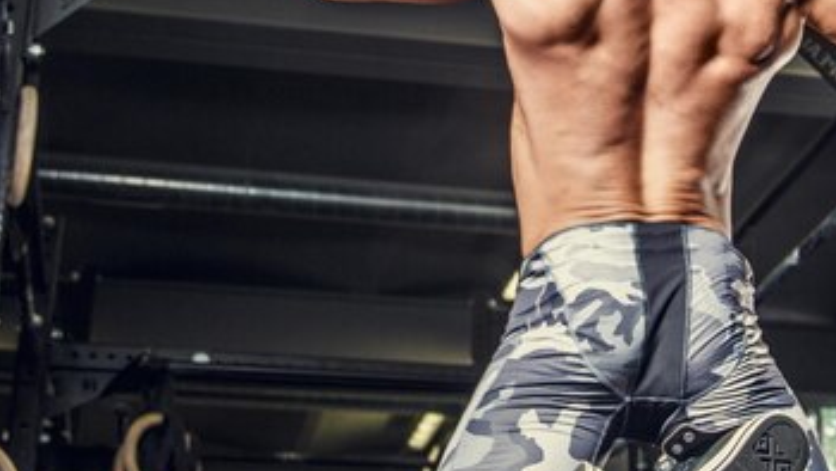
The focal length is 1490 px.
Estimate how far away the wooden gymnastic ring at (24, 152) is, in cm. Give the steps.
Endpoints: (32, 84), (18, 207)
Real span ≈ 28.9 cm
Apparent span = √((32 − 18)² + (207 − 84)²) = 124 px
Distance from the camera = focal length × real span / apparent span = 1490 × 28.9 / 124 = 347.3 cm
